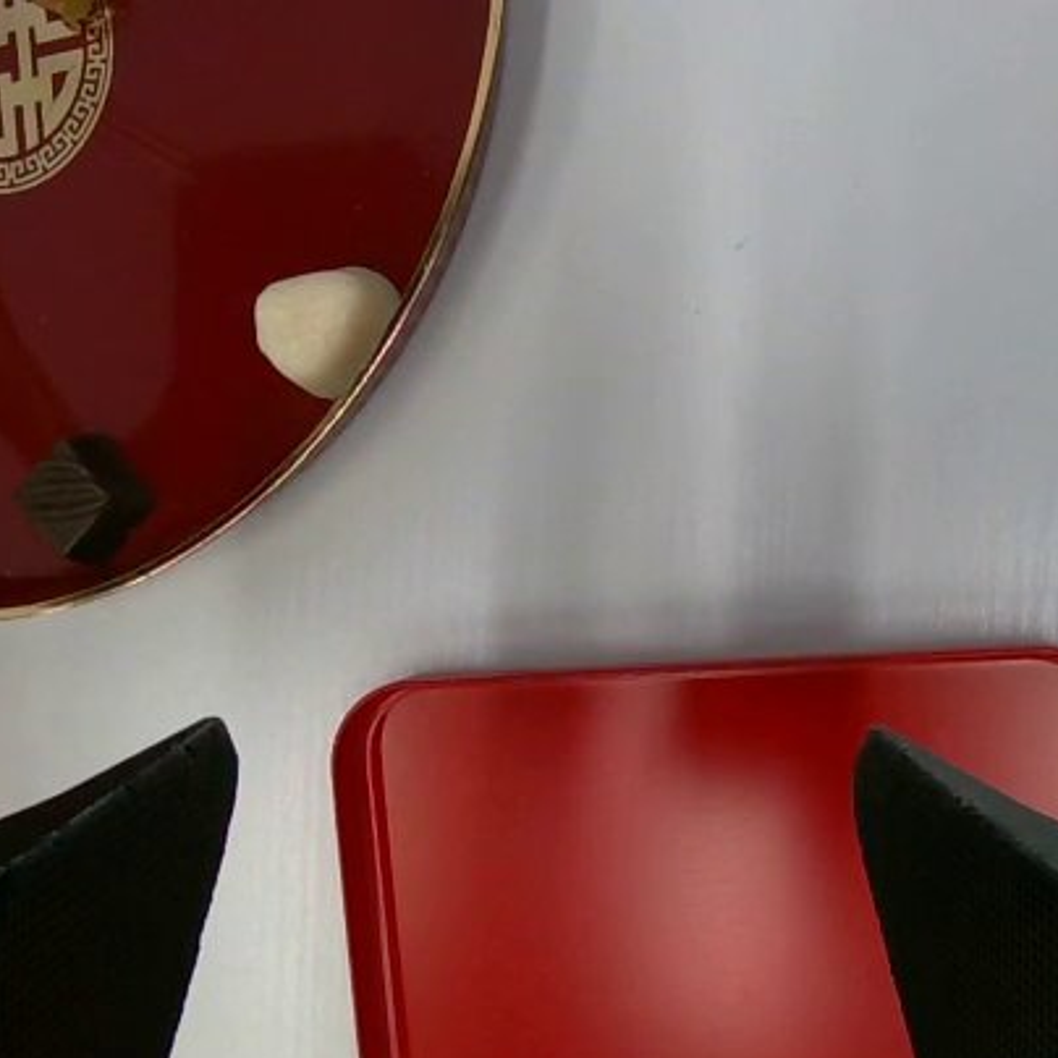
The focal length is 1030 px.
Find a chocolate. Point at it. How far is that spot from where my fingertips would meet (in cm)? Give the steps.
Where the fingertips would meet: at (539, 751), depth ~ 14.9 cm
Chocolate: at (331, 326), depth ~ 23.8 cm
Forward = object depth - fingertip depth = 23.8 - 14.9 = 8.9 cm
Right of the fingertips ~ -5.0 cm
Down from the fingertips ~ -8.8 cm
Distance = sqrt(forward**2 + right**2 + down**2) = sqrt(8.9**2 + (-5.0)**2 + (-8.8)**2) = 13.5 cm
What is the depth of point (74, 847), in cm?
10.2
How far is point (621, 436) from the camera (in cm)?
24.1
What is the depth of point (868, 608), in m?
0.230
